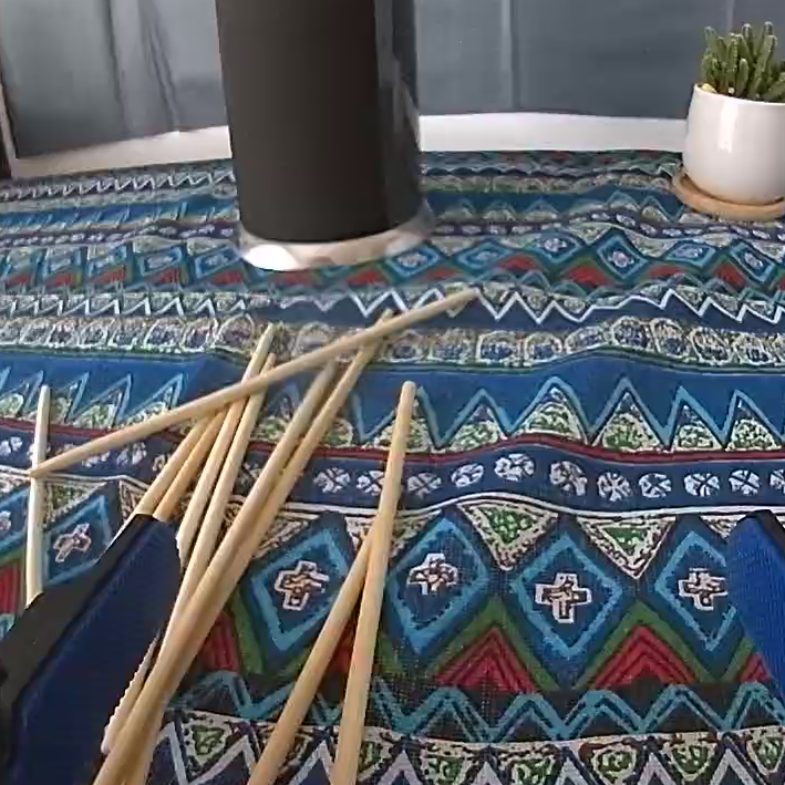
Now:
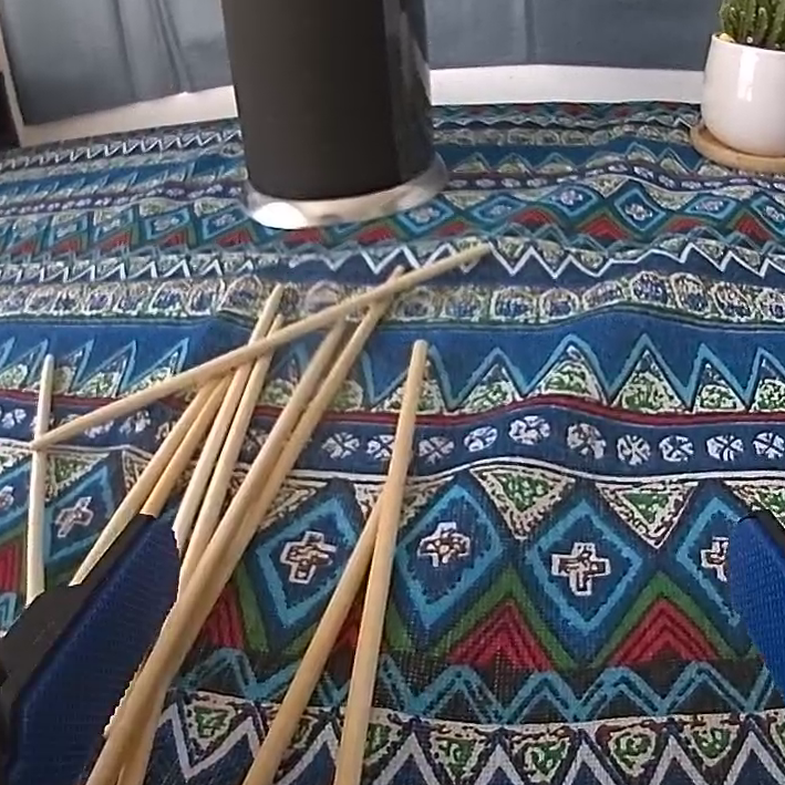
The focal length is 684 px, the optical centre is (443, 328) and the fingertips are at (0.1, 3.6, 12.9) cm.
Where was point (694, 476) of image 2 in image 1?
[672, 511]
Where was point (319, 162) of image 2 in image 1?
[310, 205]
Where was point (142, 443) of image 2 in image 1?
[138, 474]
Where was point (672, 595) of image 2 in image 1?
[651, 623]
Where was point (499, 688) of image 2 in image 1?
[486, 708]
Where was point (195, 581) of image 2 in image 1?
[193, 604]
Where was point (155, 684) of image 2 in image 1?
[154, 702]
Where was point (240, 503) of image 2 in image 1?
[236, 531]
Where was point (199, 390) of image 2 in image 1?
[194, 424]
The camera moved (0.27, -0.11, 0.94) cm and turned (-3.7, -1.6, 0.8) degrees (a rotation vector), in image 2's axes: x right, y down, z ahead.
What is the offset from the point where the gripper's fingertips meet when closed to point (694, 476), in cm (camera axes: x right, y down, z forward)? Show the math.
In image 1: (672, 511)
Lens distortion: too large to triangulate
Depth ~ 18.3 cm
Right of the camera ~ 7.2 cm
Down from the camera ~ 4.2 cm
From the fingertips = (right, down, depth) - fingertips = (7.2, 4.2, 18.3) - (0.1, 3.6, 12.9) = (7.1, 0.6, 5.4) cm
If I closed now, would that point be between the fingertips? no
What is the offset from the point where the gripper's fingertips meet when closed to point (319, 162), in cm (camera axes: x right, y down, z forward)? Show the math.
In image 1: (310, 205)
Lens distortion: small
Without the rotation = (310, 205) rotated by (3.7, 1.6, -0.8) degrees = (326, 161)
Shift in x = 326 - 319 = 7 px, too small to triangulate
Depth ~ 32.9 cm
Right of the camera ~ -6.1 cm
Down from the camera ~ -8.3 cm
From the fingertips = (right, down, depth) - fingertips = (-6.1, -8.3, 32.9) - (0.1, 3.6, 12.9) = (-6.2, -11.9, 20.0) cm
If I closed now, would that point be between the fingertips? no
